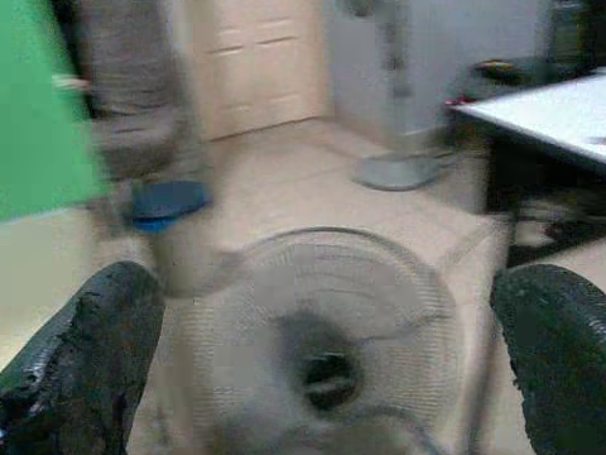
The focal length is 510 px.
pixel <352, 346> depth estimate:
31.3 inches
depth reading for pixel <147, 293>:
3.5 inches
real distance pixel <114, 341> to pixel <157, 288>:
0.9 inches
